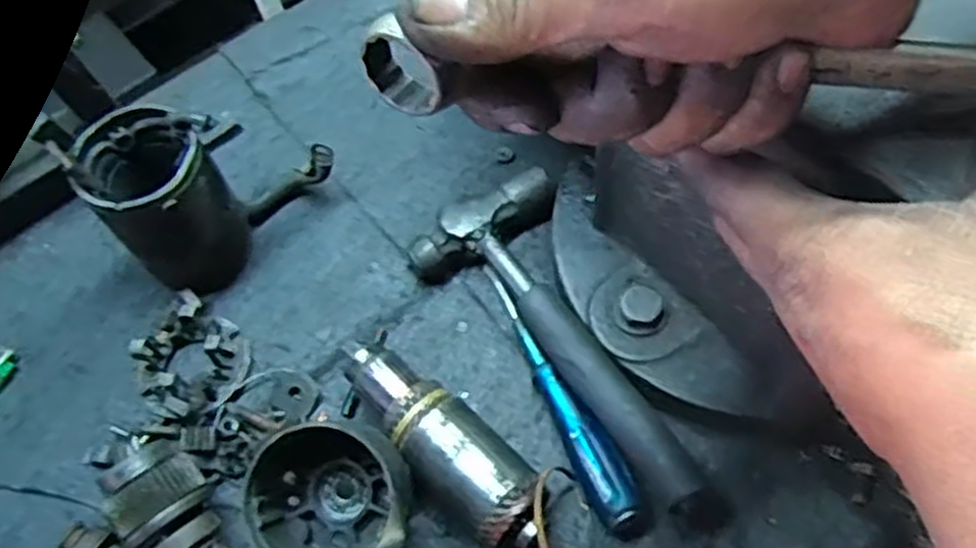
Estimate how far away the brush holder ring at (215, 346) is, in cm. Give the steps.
Opposite edges: (236, 325), (151, 412)
Physical size ~ 7.6 cm
Size in pixels = sqrt((236 - 151)**2 + (412 - 325)**2) = 122 px
Focal length ~ 810 px
Distance from the camera = focal length * physical size / size in pixels = 810 * 7.6 / 122 = 50.5 cm
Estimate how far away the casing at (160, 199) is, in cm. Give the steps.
Opposite edges: (116, 109), (203, 293)
Physical size ~ 12.8 cm
Size in pixels = sqrt((203 - 116)**2 + (293 - 109)**2) = 204 px
Distance from the camera = focal length * physical size / size in pixels = 810 * 12.8 / 204 = 50.8 cm
